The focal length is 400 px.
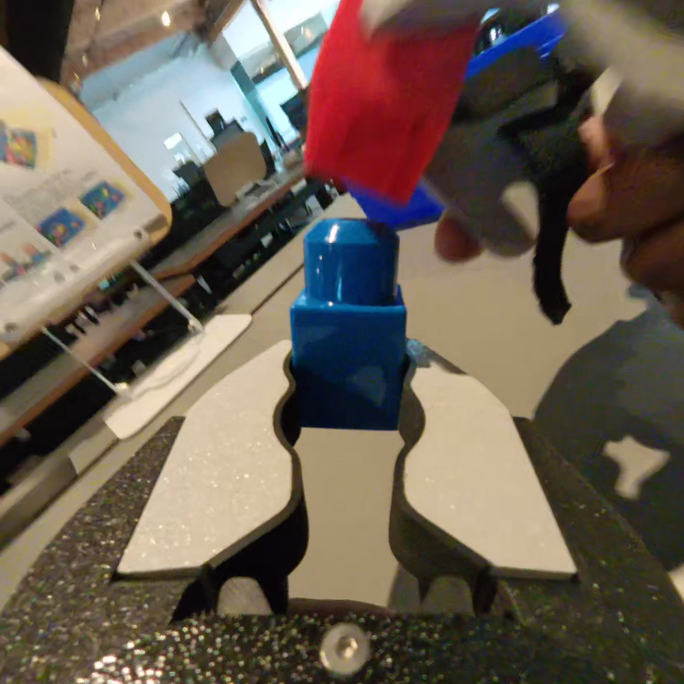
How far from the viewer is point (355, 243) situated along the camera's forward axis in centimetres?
10.3

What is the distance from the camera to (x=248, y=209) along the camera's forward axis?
6.471 feet

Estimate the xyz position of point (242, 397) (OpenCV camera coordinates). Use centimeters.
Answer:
(-2.5, 1.5, 9.9)

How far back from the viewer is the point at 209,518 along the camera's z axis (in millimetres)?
68

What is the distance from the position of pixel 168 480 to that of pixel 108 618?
0.03 meters

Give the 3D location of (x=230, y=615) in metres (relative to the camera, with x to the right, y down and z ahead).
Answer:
(-0.016, 0.039, 0.053)

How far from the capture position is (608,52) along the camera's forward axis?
0.08 meters

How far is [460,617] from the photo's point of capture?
0.05 metres

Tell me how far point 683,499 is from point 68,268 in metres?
0.63

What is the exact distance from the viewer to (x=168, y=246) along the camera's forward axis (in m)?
2.45

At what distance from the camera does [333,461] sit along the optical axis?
247 millimetres

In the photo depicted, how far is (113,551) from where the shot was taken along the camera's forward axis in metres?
0.06

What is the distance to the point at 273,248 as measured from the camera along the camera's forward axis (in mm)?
2431

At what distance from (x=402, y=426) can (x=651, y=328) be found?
0.568 ft

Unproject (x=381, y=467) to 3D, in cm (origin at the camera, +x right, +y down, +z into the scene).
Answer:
(2.3, 7.4, 22.3)
